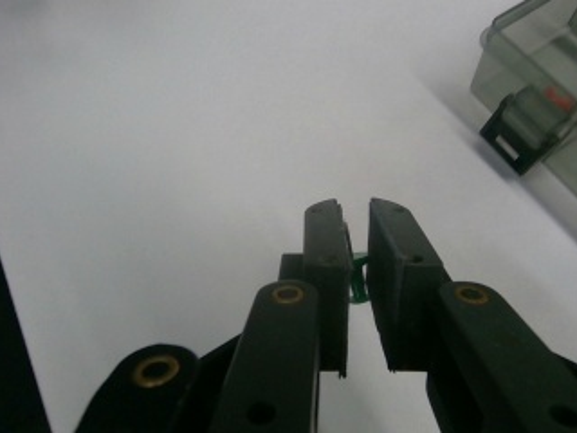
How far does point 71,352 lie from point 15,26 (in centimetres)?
20.7

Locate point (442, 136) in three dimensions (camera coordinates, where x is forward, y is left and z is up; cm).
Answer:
(17.9, -7.3, 3.8)

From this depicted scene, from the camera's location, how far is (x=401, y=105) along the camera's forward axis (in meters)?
0.189

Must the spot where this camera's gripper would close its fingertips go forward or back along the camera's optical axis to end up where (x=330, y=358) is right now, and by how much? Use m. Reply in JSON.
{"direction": "back", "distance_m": 0.033}

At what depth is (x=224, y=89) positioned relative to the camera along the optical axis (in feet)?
0.686

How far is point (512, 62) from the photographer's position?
145 mm

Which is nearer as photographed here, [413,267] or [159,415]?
[159,415]

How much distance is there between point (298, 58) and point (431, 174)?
0.311ft

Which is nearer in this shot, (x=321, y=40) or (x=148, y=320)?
(x=148, y=320)

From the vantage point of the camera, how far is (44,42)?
0.798ft

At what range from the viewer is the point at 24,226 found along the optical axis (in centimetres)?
19.9

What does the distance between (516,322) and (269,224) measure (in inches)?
4.94

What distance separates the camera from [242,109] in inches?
7.97

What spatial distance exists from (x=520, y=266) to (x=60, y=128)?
0.234m

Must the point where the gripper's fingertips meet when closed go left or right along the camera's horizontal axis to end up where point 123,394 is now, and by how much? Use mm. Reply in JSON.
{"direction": "left", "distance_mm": 39}

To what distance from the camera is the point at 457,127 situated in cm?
17.9

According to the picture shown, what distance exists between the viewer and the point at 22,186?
0.207 metres

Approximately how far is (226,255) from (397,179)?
0.275 feet

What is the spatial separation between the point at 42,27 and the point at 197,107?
0.408 feet

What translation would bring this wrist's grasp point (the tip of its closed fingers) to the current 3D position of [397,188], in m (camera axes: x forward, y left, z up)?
(0.062, -0.032, 0.019)

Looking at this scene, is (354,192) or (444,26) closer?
(354,192)

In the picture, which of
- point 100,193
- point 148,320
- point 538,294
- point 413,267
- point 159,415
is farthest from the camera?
point 100,193

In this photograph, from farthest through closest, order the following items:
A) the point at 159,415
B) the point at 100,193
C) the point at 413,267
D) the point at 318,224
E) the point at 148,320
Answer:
the point at 100,193, the point at 148,320, the point at 318,224, the point at 413,267, the point at 159,415

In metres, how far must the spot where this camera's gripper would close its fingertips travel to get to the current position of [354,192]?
0.069

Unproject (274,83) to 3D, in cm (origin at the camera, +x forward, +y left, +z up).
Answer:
(20.5, 0.7, 6.9)

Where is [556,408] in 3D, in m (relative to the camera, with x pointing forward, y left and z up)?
(0.045, -0.032, -0.023)

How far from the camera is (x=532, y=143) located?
0.147m
